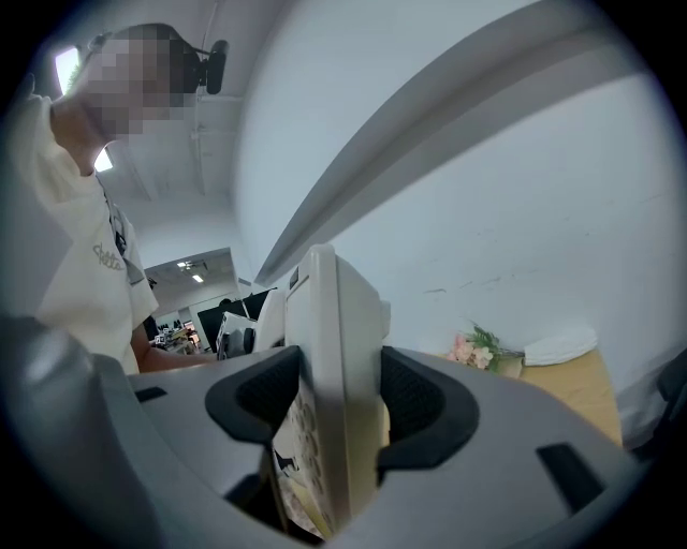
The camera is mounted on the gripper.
### Distance from the spot at (459, 194) to the spot at (357, 352), in centimeters? Reply in plain English.
About 49.8 cm apart.

### What distance is the spot at (202, 255) from the camera at, in centimeters? Reply in plain English.
232.4 cm from the camera.

### Is the spot at (251, 248) located more distant from the camera compared to the spot at (428, 198)?
yes

### farther from camera: the spot at (430, 181) than the spot at (357, 352)?
yes

### What depth does the camera see the spot at (459, 194) at, in centimeters? Reply in plain English.
Its depth is about 36.7 cm.

### Find the distance between the spot at (330, 407) and the camera. Answer in centimeters. Reply in plain English.
It's about 6.8 cm away.

